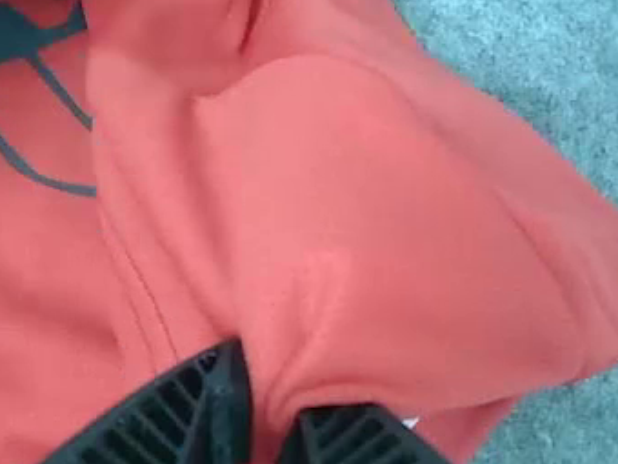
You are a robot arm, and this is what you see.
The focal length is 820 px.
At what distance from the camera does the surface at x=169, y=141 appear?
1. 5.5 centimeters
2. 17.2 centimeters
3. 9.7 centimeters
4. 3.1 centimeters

2

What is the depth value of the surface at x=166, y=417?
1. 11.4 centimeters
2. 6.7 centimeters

1

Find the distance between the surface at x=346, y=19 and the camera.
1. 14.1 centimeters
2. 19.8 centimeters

2

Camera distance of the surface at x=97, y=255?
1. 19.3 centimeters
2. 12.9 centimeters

1

